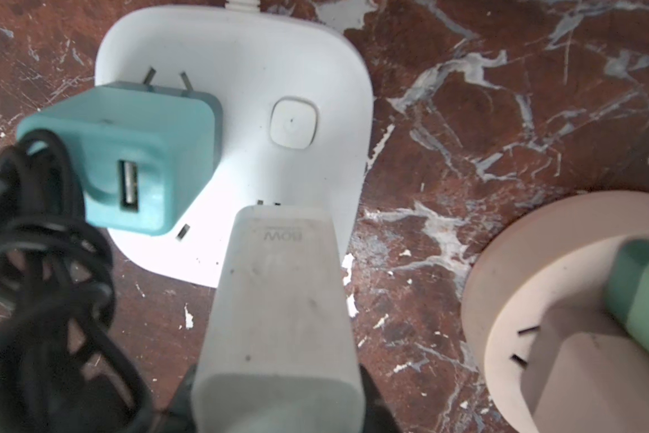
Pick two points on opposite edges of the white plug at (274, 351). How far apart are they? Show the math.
Actual size ≈ 2.9 cm
Opposite edges: (201, 351), (355, 351)
Apparent size = 355 - 201 = 154 px
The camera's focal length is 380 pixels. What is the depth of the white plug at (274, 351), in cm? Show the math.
Distance = focal length · actual size / apparent size = 380 · 2.9 / 154 = 7.2 cm
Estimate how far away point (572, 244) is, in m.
0.13
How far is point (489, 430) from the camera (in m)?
0.19
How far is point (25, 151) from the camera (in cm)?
8.3
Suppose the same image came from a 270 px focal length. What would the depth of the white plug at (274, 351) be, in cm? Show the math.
Distance = focal length · actual size / apparent size = 270 · 2.9 / 154 = 5.1 cm
